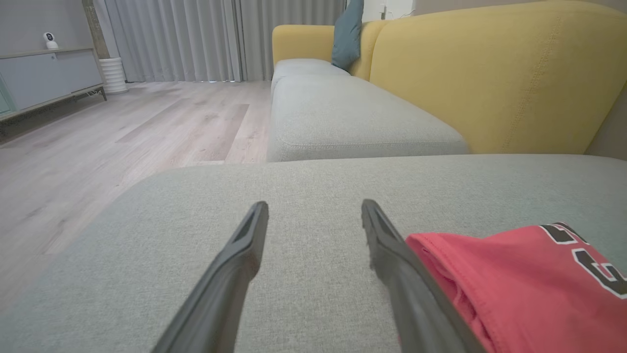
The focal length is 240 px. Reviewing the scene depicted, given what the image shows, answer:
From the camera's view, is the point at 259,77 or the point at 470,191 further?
the point at 259,77

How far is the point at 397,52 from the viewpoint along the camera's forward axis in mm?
1141

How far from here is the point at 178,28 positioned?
3001 millimetres

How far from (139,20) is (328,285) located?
13.536 feet

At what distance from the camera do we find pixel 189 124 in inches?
68.55

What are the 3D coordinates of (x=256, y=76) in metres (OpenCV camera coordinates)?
(-0.808, -1.583, 3.410)

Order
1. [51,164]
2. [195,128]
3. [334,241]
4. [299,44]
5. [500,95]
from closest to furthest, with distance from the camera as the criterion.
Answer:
[334,241], [500,95], [51,164], [195,128], [299,44]

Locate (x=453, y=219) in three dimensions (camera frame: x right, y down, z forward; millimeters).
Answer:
(165, 38, 278)

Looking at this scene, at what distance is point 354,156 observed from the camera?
0.612m

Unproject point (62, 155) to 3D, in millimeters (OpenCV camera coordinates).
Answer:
(-1395, -176, 1269)

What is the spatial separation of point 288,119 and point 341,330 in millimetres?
631

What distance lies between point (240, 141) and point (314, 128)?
95.4cm

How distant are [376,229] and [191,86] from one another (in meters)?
3.569

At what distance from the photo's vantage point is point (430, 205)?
303 millimetres

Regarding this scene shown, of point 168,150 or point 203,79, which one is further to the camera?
point 203,79

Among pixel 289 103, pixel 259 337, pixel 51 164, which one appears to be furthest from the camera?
pixel 51 164

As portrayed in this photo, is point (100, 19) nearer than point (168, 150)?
No

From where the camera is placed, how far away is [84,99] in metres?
2.346

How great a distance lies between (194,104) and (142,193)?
2.187 meters

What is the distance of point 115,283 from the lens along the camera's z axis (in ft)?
0.707

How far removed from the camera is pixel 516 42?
1.829 feet

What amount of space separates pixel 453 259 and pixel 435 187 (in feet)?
0.668

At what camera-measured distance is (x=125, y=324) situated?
0.183 metres
